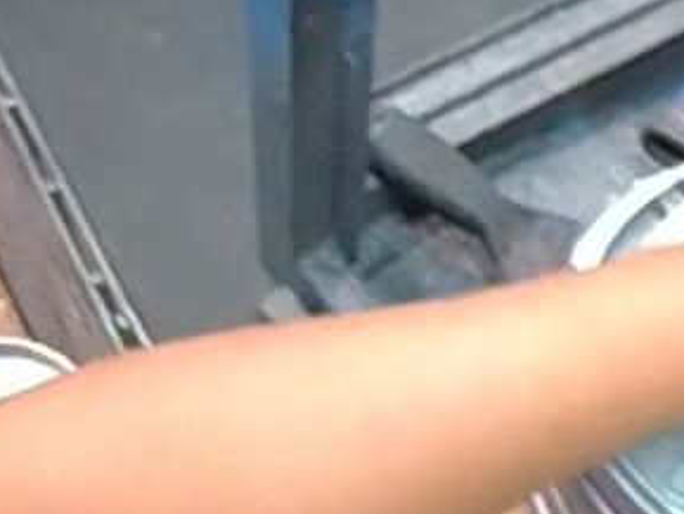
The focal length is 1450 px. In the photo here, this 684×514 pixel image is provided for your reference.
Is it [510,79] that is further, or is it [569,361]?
[510,79]

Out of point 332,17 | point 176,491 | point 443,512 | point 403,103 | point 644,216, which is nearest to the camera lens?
point 176,491

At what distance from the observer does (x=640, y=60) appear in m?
0.82

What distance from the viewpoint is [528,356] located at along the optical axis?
363 mm

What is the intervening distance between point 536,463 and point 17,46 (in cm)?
154.5

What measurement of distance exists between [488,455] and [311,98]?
0.29 meters

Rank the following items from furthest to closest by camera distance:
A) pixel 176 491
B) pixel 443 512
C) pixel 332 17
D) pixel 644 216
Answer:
pixel 332 17
pixel 644 216
pixel 443 512
pixel 176 491

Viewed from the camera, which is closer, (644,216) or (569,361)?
(569,361)

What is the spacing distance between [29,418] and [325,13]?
0.30m

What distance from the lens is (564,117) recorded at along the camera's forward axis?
816 mm

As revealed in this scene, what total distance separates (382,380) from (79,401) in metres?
0.07

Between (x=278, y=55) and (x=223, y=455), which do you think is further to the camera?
(x=278, y=55)

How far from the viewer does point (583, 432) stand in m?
0.37

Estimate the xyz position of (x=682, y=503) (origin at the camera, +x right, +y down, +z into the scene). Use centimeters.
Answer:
(9.4, 6.8, 41.2)

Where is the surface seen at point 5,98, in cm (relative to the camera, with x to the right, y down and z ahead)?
(-14.7, -6.9, 62.1)

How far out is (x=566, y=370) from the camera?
0.36 metres

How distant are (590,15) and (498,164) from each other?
0.328 feet

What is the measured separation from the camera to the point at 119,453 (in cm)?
32.4

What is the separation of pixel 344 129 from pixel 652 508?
294 millimetres

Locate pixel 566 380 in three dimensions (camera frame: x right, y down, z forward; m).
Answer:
(0.055, 0.030, 0.363)

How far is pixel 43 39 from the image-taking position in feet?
5.92

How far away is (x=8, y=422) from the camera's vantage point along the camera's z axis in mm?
326

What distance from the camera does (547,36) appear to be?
0.81 meters
